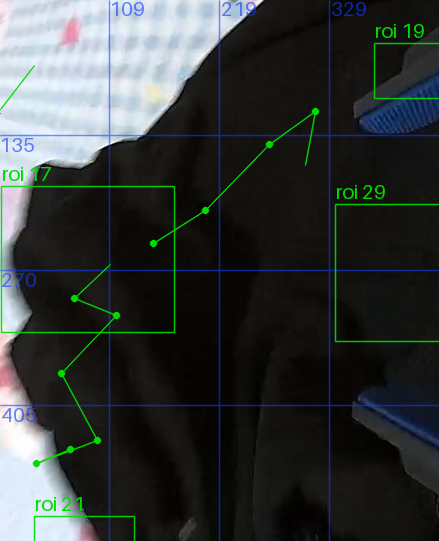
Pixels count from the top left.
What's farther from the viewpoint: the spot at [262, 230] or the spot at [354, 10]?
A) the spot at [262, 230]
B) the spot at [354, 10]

A)

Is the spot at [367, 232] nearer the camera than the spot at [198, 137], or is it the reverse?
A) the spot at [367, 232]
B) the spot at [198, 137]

A)

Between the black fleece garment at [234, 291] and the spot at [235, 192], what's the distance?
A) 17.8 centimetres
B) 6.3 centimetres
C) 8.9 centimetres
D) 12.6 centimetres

B)

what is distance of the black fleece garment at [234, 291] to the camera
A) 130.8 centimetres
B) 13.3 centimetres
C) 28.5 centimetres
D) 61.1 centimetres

C)

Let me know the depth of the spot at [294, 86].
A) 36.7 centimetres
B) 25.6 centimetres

B)

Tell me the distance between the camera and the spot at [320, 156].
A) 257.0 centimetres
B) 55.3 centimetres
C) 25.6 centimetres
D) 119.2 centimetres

C)

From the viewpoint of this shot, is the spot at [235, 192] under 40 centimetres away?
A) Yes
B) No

A)

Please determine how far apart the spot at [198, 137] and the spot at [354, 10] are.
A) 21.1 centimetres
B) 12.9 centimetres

B)

